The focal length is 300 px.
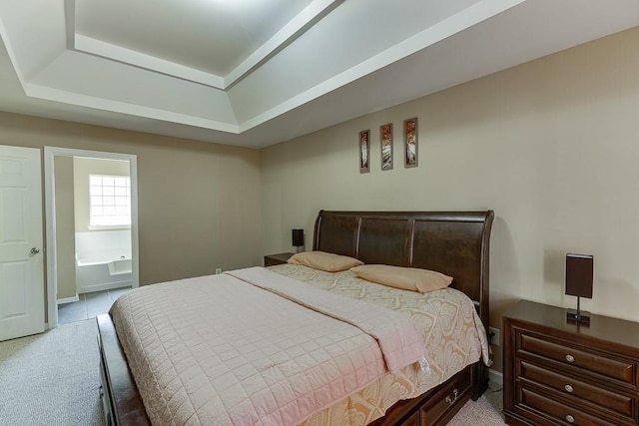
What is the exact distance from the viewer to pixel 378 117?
331 cm

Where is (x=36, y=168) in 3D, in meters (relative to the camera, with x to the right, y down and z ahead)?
(-3.20, -0.51, 3.34)

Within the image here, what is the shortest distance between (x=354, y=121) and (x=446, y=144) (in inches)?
47.8

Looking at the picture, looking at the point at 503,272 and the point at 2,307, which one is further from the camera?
the point at 2,307

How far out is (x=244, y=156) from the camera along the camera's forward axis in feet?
16.9

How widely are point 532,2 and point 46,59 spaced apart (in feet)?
12.3

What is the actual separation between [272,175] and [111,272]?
3392 millimetres

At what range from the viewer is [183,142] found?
4.49m

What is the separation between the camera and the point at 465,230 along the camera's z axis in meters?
2.41

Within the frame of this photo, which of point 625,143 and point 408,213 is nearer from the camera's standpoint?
point 625,143

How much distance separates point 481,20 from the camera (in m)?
1.74

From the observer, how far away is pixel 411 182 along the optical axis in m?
3.03

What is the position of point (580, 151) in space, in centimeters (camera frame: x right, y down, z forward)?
(180, -43, 204)

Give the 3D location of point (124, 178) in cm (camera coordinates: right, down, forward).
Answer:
(-409, -73, 620)

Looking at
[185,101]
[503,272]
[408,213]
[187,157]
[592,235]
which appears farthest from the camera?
[187,157]

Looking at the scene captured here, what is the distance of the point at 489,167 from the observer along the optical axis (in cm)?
248

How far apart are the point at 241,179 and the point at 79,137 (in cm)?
220

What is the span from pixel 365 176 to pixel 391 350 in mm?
2307

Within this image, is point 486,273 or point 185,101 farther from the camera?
point 185,101

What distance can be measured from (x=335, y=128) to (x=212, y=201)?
235cm

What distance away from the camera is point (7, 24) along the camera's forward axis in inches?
76.7

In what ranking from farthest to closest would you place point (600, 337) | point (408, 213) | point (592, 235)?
1. point (408, 213)
2. point (592, 235)
3. point (600, 337)

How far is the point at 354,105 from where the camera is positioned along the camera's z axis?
3.14 m
